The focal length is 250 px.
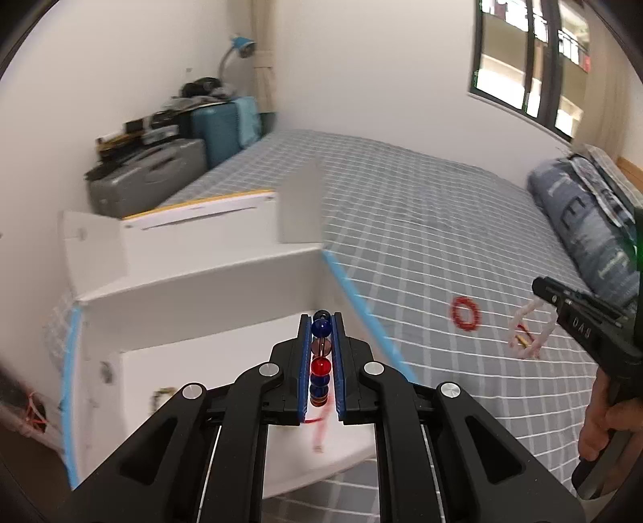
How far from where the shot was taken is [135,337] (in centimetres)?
26.3

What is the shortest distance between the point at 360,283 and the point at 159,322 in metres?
0.333

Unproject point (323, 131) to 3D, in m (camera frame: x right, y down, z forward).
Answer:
(0.016, -0.688, 1.150)

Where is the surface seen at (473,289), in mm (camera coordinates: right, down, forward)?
(324, 53, 451)

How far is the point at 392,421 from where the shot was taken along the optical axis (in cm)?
5.2

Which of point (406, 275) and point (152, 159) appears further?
point (152, 159)

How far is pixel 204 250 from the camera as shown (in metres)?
0.454

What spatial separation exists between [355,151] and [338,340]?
3.471ft

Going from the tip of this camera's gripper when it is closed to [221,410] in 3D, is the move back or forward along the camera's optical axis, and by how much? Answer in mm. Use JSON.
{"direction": "back", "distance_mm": 71}

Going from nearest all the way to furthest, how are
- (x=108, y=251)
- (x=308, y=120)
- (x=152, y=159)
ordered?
(x=108, y=251), (x=152, y=159), (x=308, y=120)

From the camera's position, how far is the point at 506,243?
0.632 metres

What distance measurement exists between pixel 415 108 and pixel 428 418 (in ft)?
4.122

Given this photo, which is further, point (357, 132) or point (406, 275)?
point (357, 132)

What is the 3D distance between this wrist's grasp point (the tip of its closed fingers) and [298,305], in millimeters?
229

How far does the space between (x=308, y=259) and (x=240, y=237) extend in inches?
9.25

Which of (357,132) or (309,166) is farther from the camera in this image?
(357,132)

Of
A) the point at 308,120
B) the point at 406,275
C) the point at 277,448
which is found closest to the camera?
the point at 277,448

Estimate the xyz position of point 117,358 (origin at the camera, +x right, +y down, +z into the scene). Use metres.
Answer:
(-0.297, 0.137, 0.252)

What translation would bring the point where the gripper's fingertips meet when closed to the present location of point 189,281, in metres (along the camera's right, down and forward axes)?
(-0.148, -0.015, 0.123)

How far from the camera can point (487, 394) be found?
270 millimetres

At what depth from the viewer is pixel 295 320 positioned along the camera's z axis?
36.0cm

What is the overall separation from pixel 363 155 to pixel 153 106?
951 millimetres

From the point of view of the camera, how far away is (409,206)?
2.400 ft

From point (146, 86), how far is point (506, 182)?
171.4 cm

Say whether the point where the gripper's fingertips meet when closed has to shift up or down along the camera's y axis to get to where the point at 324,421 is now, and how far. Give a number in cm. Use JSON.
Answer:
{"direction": "down", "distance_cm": 15.1}

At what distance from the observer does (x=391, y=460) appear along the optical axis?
41mm

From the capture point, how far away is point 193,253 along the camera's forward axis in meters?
0.444
